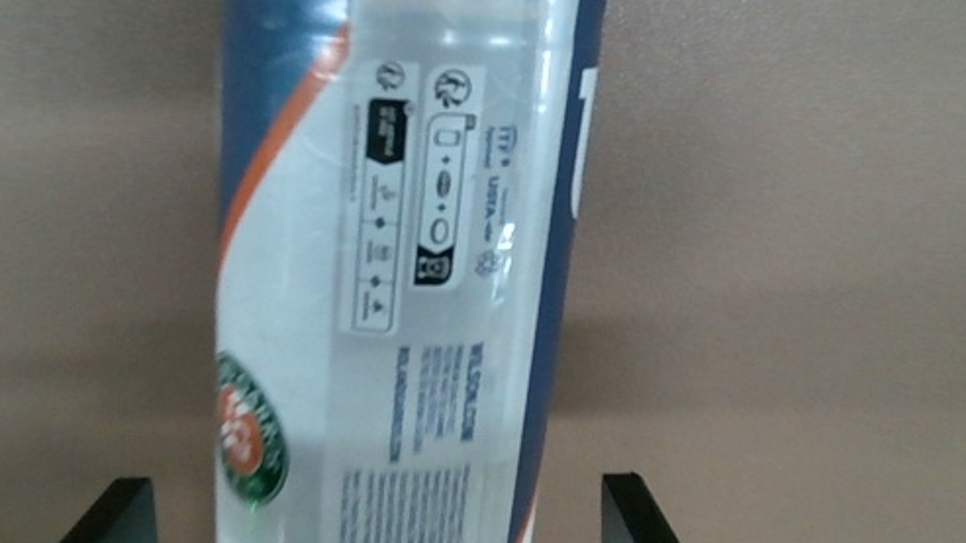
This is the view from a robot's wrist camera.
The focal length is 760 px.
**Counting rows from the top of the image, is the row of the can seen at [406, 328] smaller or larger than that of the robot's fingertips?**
Smaller.

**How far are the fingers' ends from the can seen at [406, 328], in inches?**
Roughly 2.1 in.

